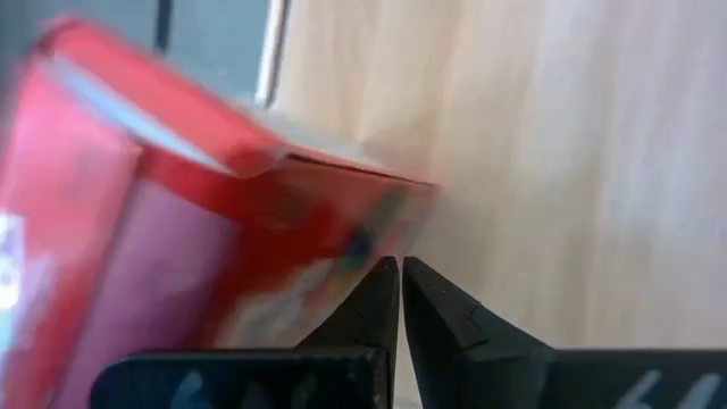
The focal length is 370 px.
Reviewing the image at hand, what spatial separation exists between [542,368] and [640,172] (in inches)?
4.92

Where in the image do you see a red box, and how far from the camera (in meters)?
(172, 261), 0.049 meters

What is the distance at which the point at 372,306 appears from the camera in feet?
0.239

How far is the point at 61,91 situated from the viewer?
4.6 cm

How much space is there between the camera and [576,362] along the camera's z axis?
0.035 m

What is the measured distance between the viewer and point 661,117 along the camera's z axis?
125 millimetres

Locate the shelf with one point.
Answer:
(568,159)

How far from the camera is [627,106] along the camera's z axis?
5.06 inches

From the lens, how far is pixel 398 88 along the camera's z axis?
0.508 ft

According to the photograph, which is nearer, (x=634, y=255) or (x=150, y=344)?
(x=150, y=344)

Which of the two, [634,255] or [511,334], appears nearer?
[511,334]

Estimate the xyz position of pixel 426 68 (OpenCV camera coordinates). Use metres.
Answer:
(0.025, -0.057, 0.151)

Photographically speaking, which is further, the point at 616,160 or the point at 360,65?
the point at 360,65

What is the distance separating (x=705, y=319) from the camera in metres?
0.124

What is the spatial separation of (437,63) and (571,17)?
0.050 m

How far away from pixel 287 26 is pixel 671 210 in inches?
6.76

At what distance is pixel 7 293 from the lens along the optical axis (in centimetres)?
5.2

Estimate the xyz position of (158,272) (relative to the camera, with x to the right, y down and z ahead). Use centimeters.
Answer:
(-2.8, 0.9, 4.9)

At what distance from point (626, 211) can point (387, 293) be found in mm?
103
